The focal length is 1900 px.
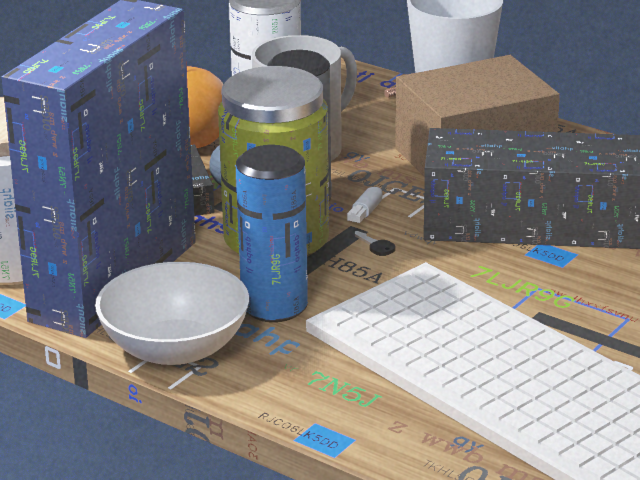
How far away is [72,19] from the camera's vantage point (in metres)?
3.877

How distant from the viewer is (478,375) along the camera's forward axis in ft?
4.589

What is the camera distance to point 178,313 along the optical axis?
1.497 meters

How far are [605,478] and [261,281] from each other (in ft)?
1.084

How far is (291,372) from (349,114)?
0.447 m

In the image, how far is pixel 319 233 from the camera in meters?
1.580

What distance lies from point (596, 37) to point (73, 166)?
8.171 feet

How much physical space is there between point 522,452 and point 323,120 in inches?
13.78

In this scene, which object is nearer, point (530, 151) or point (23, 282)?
point (23, 282)

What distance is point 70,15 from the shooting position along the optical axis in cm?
389.6

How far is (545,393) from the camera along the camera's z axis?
4.533 ft

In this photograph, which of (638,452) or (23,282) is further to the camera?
(23,282)

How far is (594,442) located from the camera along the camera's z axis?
132.4cm

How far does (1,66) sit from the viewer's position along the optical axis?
12.074ft

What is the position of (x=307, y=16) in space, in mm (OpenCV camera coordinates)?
(-25, -455, 3875)

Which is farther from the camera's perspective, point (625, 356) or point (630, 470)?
point (625, 356)

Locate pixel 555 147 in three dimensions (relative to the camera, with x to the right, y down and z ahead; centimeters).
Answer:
(19.8, -7.8, 160.1)
